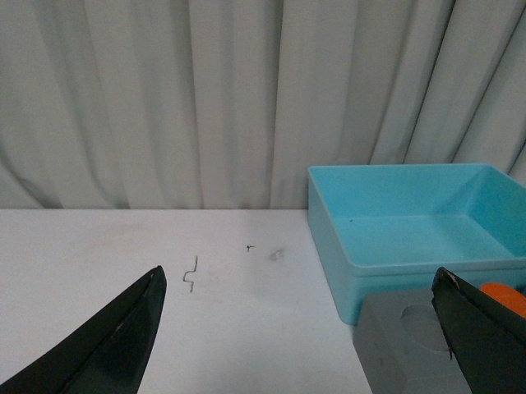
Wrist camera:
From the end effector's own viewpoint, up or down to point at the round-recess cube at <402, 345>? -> Seen from the hand camera, aiming at the round-recess cube at <402, 345> calls for a shift down.
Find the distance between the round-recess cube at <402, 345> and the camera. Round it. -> The range from the camera to the round-recess cube at <402, 345> is 0.28 metres.
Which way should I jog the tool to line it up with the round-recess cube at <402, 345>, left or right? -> To line up with the round-recess cube at <402, 345>, the gripper must shift right.
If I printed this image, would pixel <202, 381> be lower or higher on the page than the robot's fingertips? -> Pixel <202, 381> is lower in the image.
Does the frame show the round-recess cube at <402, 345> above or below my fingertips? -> In the frame, the round-recess cube at <402, 345> is below the fingertips.
